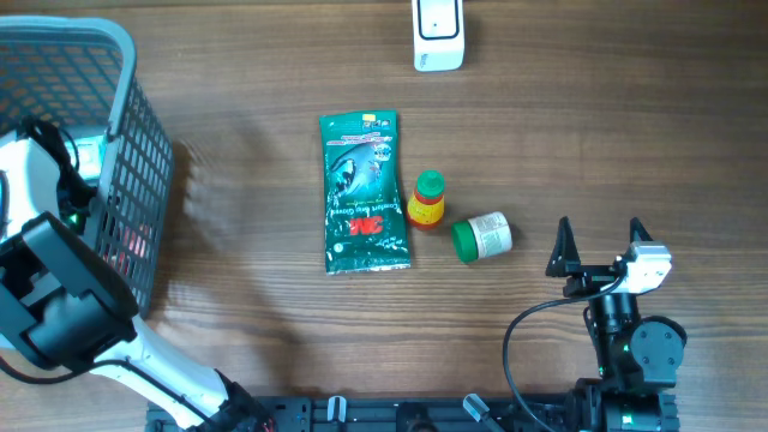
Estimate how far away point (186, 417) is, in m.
0.65
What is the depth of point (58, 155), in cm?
65.6
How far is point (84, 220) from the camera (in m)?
0.74
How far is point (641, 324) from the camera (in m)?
0.59
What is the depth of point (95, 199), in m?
0.75
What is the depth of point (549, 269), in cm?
72.9
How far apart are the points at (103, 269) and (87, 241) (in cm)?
28.2
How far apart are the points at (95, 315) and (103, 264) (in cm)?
5.4
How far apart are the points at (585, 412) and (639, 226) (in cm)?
25.2
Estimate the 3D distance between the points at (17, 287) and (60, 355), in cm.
7.7
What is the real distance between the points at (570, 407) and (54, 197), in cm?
66.7
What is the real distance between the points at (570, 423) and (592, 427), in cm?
9.7
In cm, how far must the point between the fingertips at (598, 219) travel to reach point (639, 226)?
5.2
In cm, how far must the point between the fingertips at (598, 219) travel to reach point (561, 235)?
5.7
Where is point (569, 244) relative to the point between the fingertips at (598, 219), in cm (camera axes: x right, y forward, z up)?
-5.3, -4.2, -3.2
